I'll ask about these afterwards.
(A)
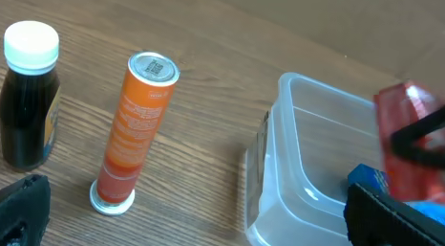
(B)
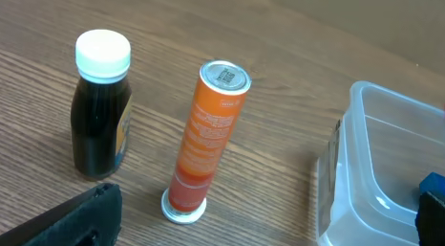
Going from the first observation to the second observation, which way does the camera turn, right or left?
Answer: left
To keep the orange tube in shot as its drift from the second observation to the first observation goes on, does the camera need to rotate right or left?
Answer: left
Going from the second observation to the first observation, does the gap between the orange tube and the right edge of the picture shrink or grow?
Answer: grow
